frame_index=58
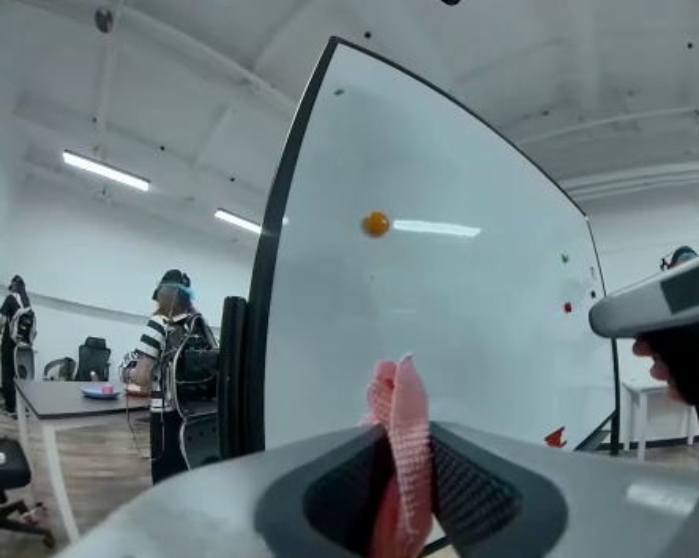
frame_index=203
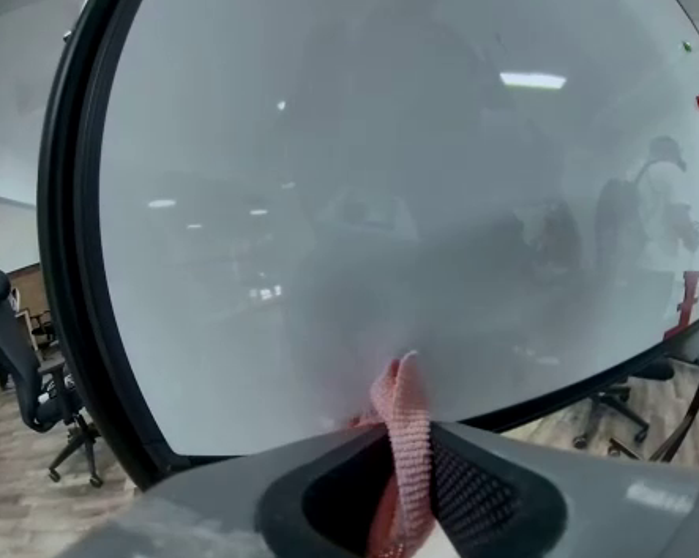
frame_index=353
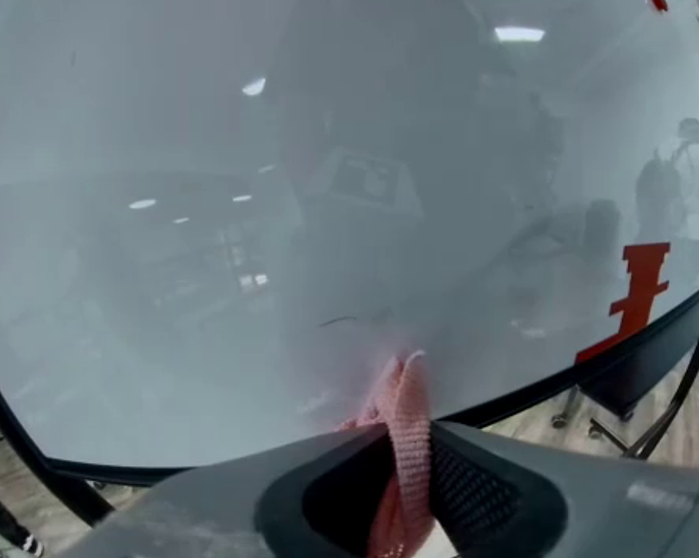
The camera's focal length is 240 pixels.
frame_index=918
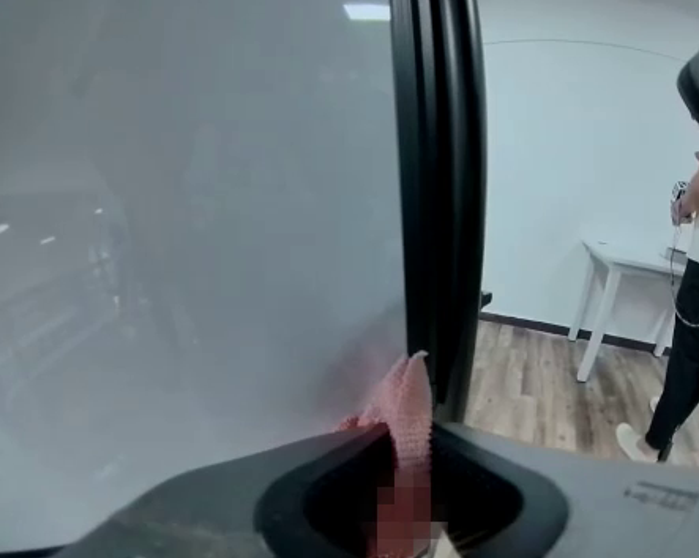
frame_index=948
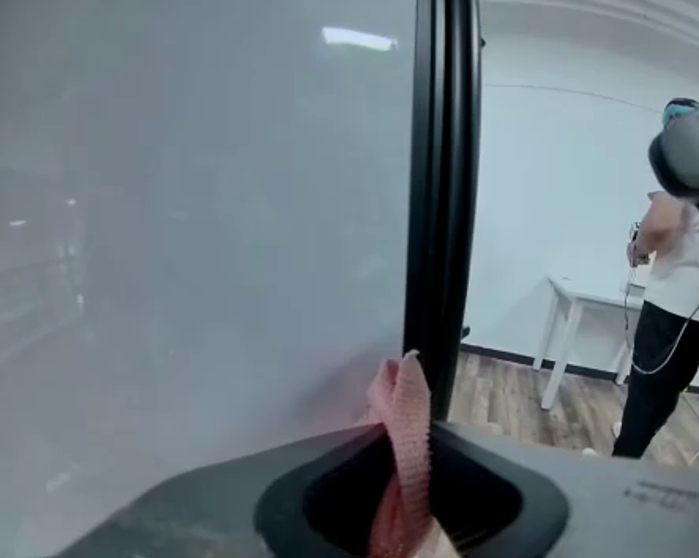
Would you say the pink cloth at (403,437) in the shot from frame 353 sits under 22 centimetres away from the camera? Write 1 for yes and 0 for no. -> 1
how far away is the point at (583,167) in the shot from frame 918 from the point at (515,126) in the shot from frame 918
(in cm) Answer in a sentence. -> Taking depth into account, the point at (515,126) in the shot from frame 918 and the point at (583,167) in the shot from frame 918 are 46.9 centimetres apart.
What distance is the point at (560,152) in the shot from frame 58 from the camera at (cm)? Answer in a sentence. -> The z-distance from the camera to the point at (560,152) in the shot from frame 58 is 194.6 centimetres.
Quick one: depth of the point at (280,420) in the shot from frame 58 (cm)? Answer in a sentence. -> In camera coordinates, the point at (280,420) in the shot from frame 58 has a depth of 21.6 centimetres.
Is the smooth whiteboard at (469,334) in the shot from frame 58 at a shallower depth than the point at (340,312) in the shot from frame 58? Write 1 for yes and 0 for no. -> 0
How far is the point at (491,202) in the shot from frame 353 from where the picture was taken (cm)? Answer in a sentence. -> Along the camera's viewing axis, the point at (491,202) in the shot from frame 353 is 10.6 centimetres out.
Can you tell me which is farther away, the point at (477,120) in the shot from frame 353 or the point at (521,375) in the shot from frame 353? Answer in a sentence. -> Of the two, the point at (477,120) in the shot from frame 353 and the point at (521,375) in the shot from frame 353, the farther is the point at (521,375) in the shot from frame 353.
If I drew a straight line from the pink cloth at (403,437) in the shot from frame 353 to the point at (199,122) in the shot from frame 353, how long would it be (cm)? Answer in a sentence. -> The direct distance between the pink cloth at (403,437) in the shot from frame 353 and the point at (199,122) in the shot from frame 353 works out to 16.2 centimetres.
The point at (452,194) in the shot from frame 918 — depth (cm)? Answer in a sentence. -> Seen from the camera, the point at (452,194) in the shot from frame 918 lies at a depth of 8.2 centimetres.
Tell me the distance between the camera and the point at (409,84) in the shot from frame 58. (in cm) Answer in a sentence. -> The range from the camera to the point at (409,84) in the shot from frame 58 is 45.9 centimetres.
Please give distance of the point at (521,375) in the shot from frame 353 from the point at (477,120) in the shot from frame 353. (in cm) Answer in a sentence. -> The distance of the point at (521,375) in the shot from frame 353 from the point at (477,120) in the shot from frame 353 is about 15.5 centimetres.
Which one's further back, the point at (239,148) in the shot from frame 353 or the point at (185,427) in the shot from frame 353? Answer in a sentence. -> Of the pair the point at (239,148) in the shot from frame 353 and the point at (185,427) in the shot from frame 353, the one farther out is the point at (185,427) in the shot from frame 353.
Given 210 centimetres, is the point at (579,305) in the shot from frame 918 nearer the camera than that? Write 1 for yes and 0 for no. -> 1
